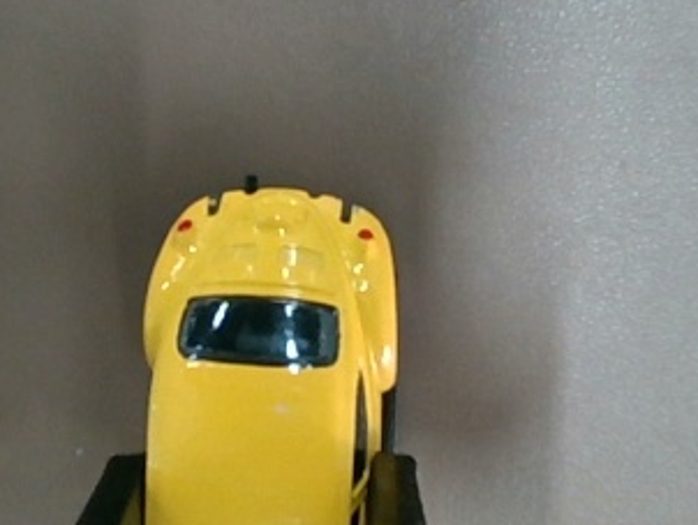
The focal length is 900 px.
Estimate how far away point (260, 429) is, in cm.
14.3
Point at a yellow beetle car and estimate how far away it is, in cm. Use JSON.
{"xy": [269, 315], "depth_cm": 14.6}
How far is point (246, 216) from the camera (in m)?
0.157
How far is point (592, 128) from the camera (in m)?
0.167
